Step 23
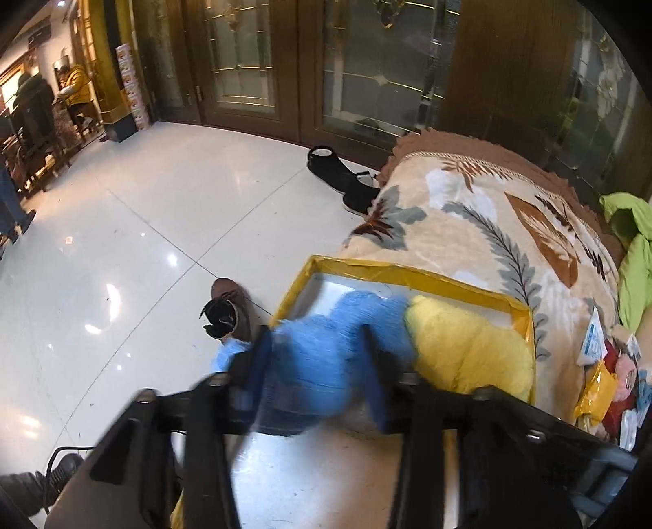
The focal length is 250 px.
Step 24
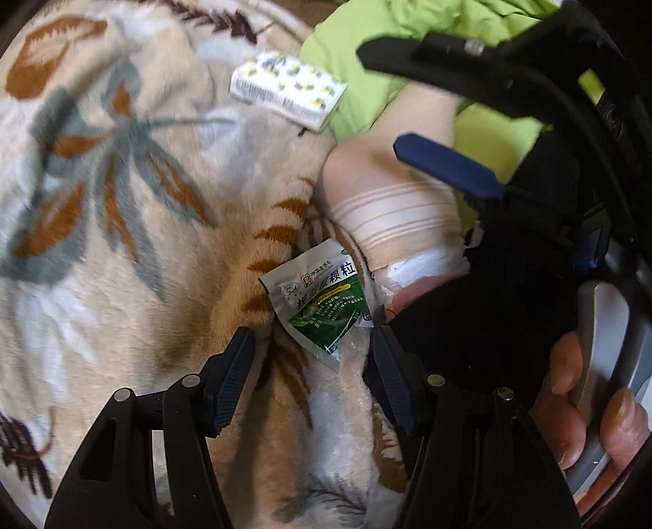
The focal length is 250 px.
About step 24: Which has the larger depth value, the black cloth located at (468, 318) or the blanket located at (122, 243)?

The black cloth

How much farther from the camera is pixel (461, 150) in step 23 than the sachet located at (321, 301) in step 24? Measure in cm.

20.8 centimetres

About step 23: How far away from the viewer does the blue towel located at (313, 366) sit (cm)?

Roughly 11.1 centimetres

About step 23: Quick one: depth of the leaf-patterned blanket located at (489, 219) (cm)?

Roughly 25.6 centimetres

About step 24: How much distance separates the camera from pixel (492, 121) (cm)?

Roughly 14.8 centimetres

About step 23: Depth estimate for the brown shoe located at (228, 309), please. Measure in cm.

Roughly 55.0 centimetres

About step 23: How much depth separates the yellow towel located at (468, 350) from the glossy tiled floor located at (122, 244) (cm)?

Roughly 69.5 centimetres

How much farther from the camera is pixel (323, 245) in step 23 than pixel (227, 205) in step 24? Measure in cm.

65.8 centimetres

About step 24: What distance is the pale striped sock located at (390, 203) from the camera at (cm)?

Roughly 15.7 centimetres

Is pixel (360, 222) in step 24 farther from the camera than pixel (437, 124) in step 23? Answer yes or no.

No

